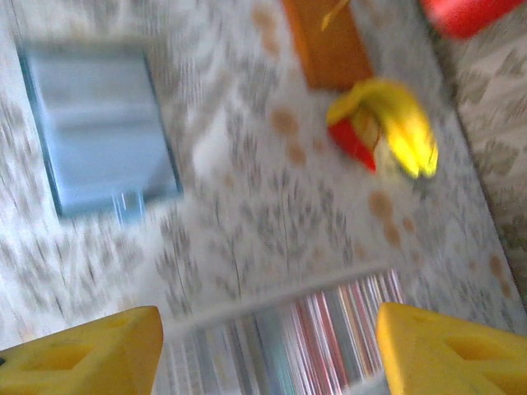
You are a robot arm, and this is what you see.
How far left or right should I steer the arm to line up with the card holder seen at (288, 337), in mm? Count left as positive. -18
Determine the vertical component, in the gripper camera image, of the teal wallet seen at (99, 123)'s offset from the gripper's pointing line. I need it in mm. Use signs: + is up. 12
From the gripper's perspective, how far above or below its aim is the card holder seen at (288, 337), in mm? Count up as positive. -142
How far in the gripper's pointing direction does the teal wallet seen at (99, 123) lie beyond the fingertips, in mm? 212
